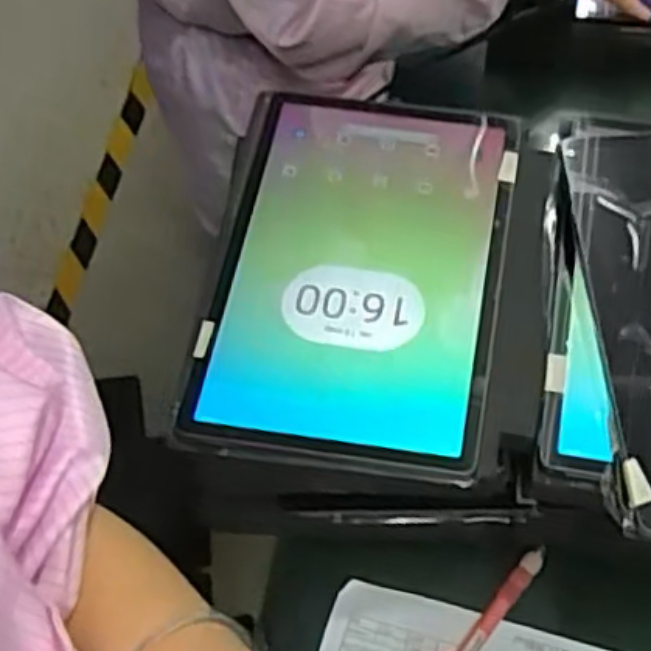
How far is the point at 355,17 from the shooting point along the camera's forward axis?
80.1cm

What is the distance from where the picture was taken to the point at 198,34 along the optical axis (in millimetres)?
1055

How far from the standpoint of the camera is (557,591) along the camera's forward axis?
600mm

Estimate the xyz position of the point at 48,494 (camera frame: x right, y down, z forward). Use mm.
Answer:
(-101, 64, 345)

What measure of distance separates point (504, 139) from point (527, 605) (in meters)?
0.311

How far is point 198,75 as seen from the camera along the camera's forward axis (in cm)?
106.9

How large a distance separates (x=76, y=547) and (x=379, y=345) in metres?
0.232

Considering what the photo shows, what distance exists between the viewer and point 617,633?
1.916 ft

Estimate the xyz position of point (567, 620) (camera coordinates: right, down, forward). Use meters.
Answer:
(0.166, 0.202, 0.592)

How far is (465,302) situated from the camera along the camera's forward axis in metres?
0.535

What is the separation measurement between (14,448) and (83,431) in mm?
40

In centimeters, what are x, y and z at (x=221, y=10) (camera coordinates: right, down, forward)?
(-9.9, -31.0, 96.5)

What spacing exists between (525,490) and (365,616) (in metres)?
0.143

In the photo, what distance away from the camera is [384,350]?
52.8cm

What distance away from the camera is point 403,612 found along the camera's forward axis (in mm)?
607

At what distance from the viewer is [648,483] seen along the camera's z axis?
0.448m
